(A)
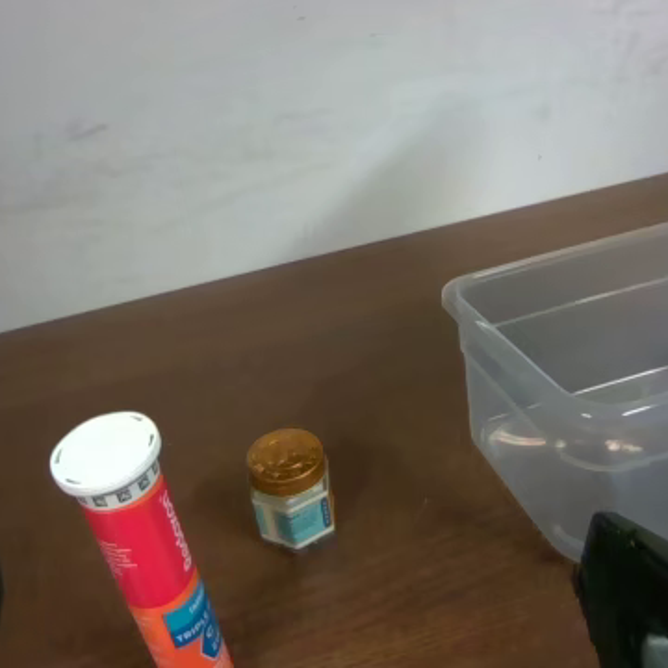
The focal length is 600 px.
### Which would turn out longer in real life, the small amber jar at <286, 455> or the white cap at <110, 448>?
small amber jar

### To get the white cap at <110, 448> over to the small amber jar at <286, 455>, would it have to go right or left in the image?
right

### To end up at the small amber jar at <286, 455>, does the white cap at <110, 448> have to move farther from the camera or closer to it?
farther

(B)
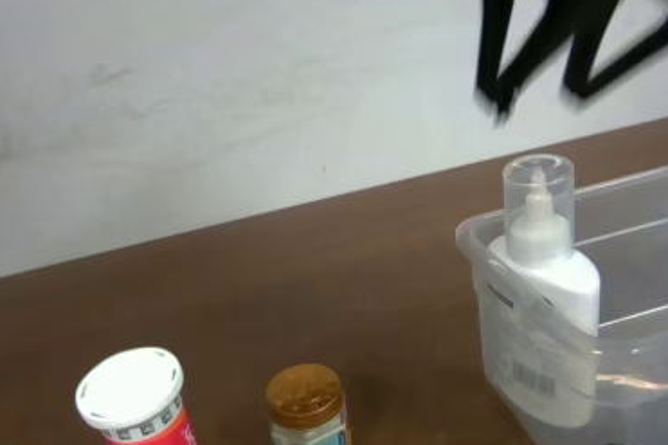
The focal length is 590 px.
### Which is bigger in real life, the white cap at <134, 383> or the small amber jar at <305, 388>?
small amber jar

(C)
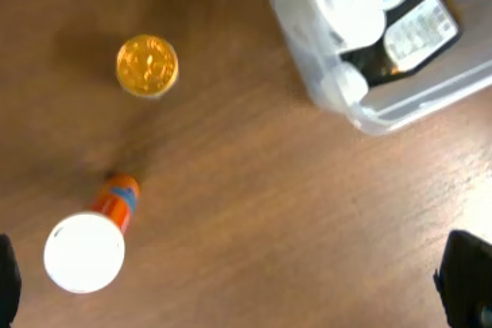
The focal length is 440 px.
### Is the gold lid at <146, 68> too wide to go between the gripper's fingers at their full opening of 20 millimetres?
Yes.

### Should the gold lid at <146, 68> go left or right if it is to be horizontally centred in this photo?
right

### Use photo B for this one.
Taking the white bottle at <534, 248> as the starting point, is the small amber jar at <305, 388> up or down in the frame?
down

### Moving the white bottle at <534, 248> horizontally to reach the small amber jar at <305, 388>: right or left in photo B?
left

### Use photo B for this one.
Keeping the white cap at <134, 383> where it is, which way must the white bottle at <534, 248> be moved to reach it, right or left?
left

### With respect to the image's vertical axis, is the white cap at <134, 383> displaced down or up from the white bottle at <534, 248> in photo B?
down

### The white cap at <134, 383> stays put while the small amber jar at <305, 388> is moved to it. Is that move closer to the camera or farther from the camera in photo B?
closer

